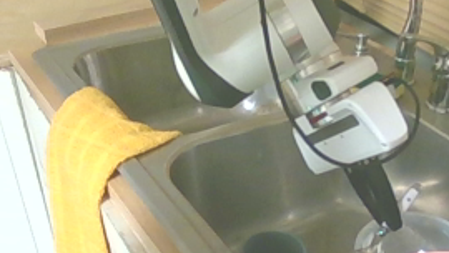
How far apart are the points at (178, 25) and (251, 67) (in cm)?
9.8
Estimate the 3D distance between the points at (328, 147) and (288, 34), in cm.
19.1
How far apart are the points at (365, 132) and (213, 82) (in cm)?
17.9
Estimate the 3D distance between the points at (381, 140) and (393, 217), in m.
0.133
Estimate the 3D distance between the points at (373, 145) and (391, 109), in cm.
4.5
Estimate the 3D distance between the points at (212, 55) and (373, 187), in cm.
26.2
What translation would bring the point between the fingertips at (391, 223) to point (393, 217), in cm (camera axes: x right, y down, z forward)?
0.0, -0.8, -1.0
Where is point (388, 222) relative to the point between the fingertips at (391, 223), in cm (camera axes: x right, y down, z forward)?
-0.7, -0.2, -1.3
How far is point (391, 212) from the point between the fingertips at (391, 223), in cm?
1.9
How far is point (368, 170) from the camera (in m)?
0.780
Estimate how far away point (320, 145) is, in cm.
82.2
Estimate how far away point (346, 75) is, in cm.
70.5
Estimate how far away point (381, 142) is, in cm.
70.5
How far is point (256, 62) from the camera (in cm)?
66.0
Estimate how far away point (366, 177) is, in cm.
78.3
